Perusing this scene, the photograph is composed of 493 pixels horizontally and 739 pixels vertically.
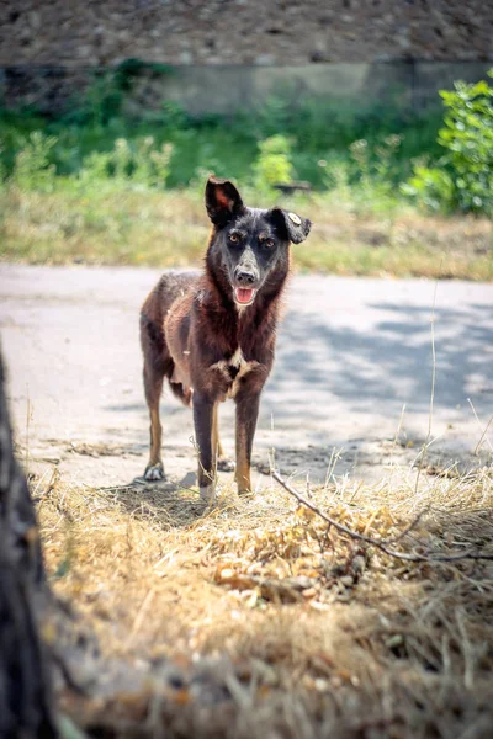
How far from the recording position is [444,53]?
50.8 feet

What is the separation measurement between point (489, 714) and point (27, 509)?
4.08 ft

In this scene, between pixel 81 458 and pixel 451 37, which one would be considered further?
pixel 451 37

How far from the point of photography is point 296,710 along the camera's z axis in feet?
6.20

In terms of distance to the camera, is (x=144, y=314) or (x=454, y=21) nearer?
(x=144, y=314)

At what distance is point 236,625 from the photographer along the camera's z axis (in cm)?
246

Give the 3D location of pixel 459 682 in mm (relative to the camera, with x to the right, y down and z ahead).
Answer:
(566, 835, 2119)

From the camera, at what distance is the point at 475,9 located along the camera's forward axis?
14.4 metres

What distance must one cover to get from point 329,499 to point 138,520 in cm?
85

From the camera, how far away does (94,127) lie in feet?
52.6

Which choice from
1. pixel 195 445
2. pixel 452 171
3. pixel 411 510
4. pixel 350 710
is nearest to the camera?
pixel 350 710

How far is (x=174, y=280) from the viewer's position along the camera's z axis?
4965 millimetres

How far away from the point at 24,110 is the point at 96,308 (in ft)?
33.9

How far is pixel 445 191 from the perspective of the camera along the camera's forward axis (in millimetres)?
11633

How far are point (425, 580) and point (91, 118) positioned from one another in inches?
611

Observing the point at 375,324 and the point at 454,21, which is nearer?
the point at 375,324

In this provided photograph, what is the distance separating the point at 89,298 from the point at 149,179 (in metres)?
5.12

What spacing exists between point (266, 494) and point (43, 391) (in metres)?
2.57

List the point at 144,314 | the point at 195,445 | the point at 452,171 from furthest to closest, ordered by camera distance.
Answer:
1. the point at 452,171
2. the point at 144,314
3. the point at 195,445

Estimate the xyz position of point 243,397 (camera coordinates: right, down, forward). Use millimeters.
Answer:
(-16, 148, 4246)

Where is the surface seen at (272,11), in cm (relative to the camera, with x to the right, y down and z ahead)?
(51, -684, 1522)

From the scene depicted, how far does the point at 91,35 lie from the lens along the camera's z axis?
1591 centimetres

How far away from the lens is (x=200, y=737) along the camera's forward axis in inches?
69.7
